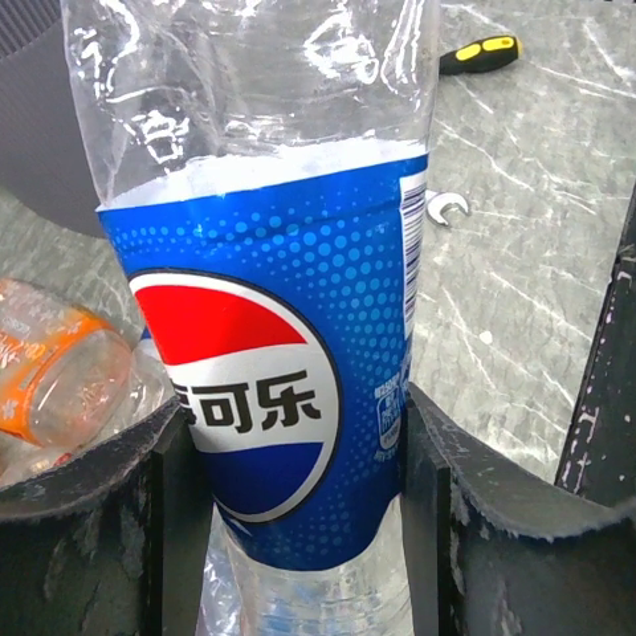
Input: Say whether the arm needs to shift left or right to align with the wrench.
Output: Right.
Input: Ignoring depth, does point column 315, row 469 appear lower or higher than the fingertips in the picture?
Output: Lower.
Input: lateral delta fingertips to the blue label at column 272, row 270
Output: Left 0.004 m.
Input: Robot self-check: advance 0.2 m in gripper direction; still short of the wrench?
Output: Yes.
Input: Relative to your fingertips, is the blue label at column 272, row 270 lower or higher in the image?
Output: Higher.
